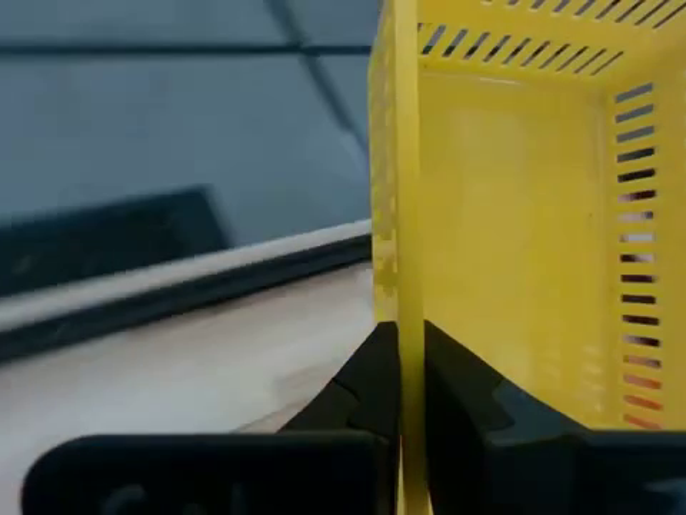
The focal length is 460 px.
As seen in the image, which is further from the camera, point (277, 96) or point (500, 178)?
point (277, 96)

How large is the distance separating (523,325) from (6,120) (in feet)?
5.540

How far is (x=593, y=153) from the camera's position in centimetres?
19.9

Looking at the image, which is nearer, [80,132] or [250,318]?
[250,318]

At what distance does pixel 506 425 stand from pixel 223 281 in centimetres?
34.1

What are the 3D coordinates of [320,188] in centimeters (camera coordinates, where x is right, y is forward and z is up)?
(-7.8, 166.6, 24.7)

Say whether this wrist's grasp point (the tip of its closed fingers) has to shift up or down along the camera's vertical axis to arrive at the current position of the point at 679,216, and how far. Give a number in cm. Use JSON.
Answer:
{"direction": "up", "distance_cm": 3.6}

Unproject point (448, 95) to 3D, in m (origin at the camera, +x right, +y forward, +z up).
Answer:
(0.042, 0.185, 0.065)

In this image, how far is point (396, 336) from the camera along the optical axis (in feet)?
0.307

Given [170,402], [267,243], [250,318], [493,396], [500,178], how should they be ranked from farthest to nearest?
1. [267,243]
2. [250,318]
3. [170,402]
4. [500,178]
5. [493,396]

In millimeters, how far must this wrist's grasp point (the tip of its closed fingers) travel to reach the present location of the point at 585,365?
123

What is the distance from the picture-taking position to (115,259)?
25.89 inches

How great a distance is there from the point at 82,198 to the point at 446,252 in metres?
1.422

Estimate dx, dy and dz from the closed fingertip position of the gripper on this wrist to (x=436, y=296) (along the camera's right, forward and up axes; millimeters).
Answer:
(22, 68, 5)

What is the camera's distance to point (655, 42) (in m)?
0.179

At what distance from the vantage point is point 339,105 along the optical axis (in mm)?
1974

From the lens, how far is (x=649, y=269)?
0.185 m

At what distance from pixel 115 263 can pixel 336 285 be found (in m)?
0.387

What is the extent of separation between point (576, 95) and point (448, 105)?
6.3 cm

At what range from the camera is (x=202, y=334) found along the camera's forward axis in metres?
0.362

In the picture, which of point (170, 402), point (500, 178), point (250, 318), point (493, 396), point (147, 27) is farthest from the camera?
point (147, 27)

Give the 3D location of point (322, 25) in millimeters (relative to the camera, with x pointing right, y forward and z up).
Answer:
(-98, 2226, 1113)

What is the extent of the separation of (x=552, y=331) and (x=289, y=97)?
1.854m

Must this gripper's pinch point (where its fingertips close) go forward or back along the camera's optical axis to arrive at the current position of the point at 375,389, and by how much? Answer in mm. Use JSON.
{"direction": "back", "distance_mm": 39}

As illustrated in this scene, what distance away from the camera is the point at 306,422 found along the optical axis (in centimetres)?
6.2

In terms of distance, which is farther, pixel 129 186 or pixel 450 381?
pixel 129 186

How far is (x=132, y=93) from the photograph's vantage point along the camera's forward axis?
5.330 ft
